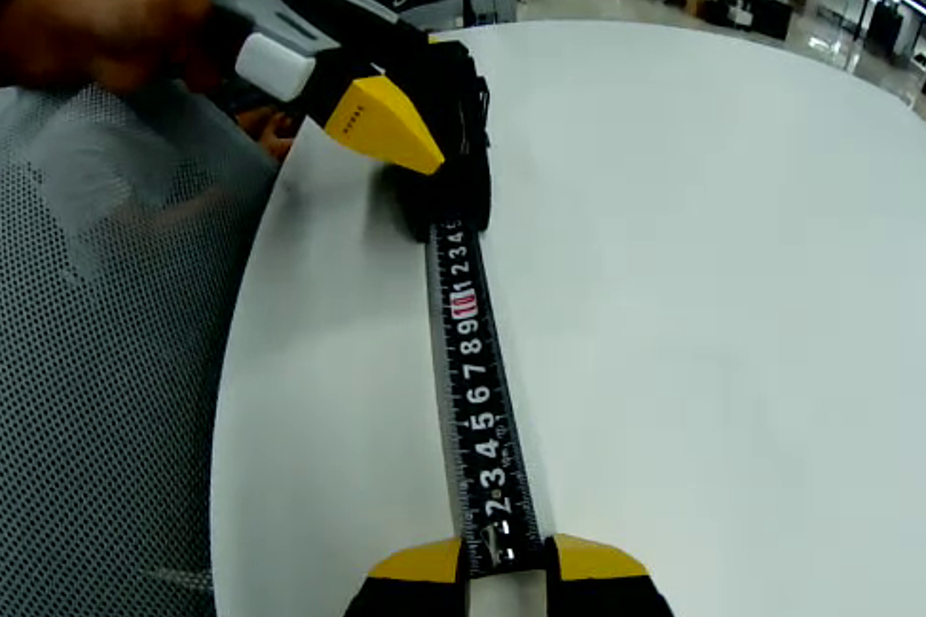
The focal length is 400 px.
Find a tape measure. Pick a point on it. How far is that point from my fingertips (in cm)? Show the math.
Where the fingertips would meet: pixel (522, 532), depth ≈ 12.5 cm
Tape measure: pixel (486, 464), depth ≈ 12.5 cm
Forward = object depth - fingertip depth = 12.5 - 12.5 = 0.0 cm
Right of the fingertips ≈ -1.2 cm
Down from the fingertips ≈ -2.5 cm
Straight-line distance = sqrt(forward^2 + right^2 + down^2) = sqrt(0.0^2 + (-1.2)^2 + (-2.5)^2) = 2.8 cm
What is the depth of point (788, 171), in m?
0.226
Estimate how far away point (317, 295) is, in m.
0.184
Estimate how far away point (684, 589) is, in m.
0.113
